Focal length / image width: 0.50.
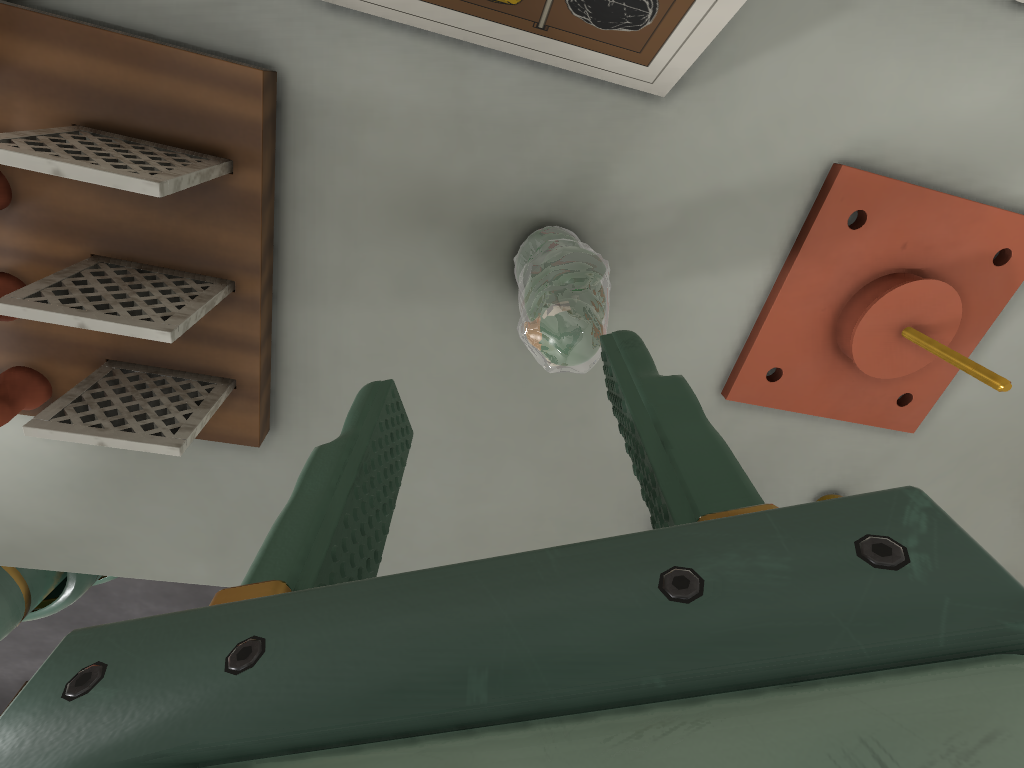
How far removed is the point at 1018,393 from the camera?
0.34m

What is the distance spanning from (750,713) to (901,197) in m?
0.31

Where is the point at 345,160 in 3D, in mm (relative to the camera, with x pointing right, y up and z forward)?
(-78, 105, 246)

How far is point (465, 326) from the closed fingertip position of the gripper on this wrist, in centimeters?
14.5

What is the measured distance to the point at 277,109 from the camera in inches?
9.22

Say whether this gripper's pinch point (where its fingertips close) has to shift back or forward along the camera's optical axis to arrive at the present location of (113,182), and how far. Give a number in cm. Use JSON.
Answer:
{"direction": "forward", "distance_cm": 2.1}

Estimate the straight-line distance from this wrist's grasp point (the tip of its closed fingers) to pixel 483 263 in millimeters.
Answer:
138

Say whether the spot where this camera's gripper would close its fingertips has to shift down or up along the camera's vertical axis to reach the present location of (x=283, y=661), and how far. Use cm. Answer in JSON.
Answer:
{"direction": "down", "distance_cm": 3.1}

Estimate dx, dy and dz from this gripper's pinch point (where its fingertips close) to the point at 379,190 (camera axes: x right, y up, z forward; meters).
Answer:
(-0.061, 0.094, 0.101)

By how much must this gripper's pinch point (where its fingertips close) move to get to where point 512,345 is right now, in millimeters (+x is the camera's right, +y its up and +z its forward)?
(3, 23, 147)

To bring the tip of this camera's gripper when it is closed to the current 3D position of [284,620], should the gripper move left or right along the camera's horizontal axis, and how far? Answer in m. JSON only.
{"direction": "left", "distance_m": 0.025}

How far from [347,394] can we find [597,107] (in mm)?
201

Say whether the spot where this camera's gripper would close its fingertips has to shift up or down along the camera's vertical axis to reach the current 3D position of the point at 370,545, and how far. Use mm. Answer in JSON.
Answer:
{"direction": "down", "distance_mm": 33}

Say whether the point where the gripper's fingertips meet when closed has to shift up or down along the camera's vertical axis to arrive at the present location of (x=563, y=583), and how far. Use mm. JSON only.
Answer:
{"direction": "down", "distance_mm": 22}

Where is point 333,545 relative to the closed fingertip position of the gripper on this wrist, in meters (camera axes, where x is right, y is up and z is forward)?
(-0.030, -0.029, -0.056)

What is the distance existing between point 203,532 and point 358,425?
291mm

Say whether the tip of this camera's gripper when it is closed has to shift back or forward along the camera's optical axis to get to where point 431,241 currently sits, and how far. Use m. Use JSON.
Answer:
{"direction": "forward", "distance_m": 0.115}

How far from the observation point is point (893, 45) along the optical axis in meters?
0.24

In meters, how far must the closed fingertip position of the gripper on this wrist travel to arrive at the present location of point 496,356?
0.15

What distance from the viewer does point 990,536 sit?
0.41m
